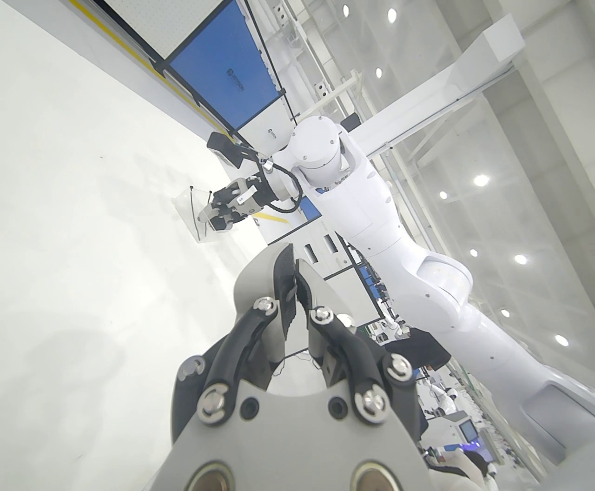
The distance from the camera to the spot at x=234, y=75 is 7 feet.
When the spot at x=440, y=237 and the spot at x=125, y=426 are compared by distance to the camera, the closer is the spot at x=125, y=426.
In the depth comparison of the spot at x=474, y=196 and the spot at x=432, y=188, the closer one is the spot at x=474, y=196.
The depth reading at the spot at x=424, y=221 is 16 feet.
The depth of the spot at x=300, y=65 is 14 feet.
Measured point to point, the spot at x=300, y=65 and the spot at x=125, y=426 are 19 feet apart.
